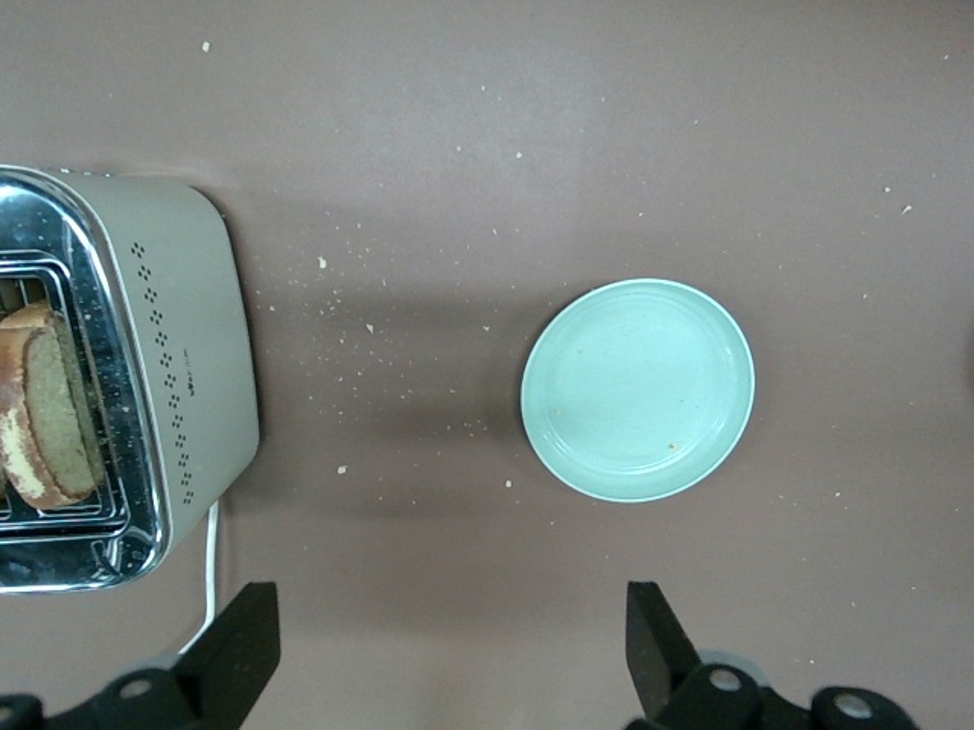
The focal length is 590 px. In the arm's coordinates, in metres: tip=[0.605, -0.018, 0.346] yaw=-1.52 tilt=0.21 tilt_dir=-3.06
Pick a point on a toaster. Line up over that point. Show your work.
Toaster: pixel (154, 382)
Where the gripper would land: (475, 323)
Gap right in the image ≈ -0.184 m
Gap up in the image ≈ 0.005 m (measured parallel to the ground, though from here the point appears below the landing spot)
Image right, in the arm's axes = (cos(yaw), sin(yaw)) = (cos(-1.52), sin(-1.52)) = (0.051, -0.999)
Image up, in the arm's axes = (-sin(yaw), cos(yaw)) = (0.999, 0.051)
Move = gap right * image right + gap up * image up = -0.184 * (0.051, -0.999) + 0.005 * (0.999, 0.051) = (-0.004, 0.184) m
New position = tip + move = (0.605, -0.018) + (-0.004, 0.184) = (0.601, 0.166) m
Distance to move = sqrt((-0.004)^2 + 0.184^2) = 0.184 m
Lined up already (within 0.02 m)? 0.184 >= 0.02, so no
